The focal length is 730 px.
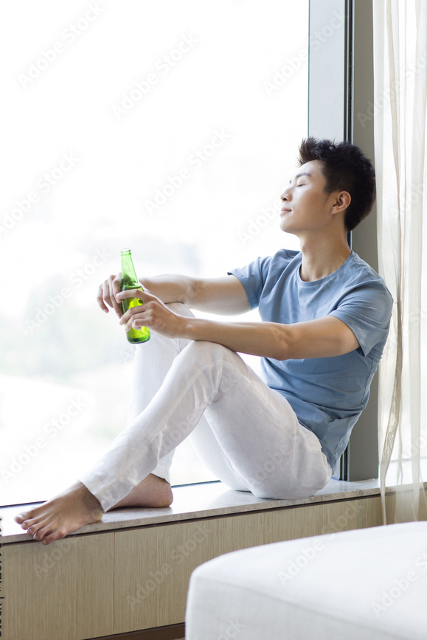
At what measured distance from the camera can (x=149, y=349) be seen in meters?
1.78

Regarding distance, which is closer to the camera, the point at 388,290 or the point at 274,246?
the point at 388,290

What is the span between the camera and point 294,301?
208 cm

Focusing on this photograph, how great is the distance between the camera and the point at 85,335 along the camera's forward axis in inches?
80.3

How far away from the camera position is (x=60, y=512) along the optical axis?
1525 millimetres

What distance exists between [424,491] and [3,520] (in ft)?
4.11

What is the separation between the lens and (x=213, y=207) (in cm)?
222

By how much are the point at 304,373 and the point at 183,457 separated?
0.50m

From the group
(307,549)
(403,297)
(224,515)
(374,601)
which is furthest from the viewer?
(403,297)

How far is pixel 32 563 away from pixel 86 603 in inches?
6.4

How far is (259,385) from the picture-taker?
173cm

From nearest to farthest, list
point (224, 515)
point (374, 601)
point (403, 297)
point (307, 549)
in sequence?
point (374, 601) → point (307, 549) → point (224, 515) → point (403, 297)

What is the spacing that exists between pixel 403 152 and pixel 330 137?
26 cm

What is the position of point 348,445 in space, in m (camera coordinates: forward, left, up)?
(2.27, -0.42, -0.40)

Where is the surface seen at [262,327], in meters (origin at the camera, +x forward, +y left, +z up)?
(1.71, -0.12, -0.02)

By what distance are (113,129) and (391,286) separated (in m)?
0.93

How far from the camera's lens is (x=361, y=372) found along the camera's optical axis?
1949 millimetres

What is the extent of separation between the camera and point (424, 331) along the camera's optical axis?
226 centimetres

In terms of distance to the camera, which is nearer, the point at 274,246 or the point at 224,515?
the point at 224,515

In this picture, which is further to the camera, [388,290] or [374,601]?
[388,290]

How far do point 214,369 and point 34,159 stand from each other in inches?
31.0

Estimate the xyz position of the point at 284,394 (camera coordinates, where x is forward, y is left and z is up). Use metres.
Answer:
(1.97, -0.19, -0.20)

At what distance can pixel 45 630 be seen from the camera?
5.03 feet
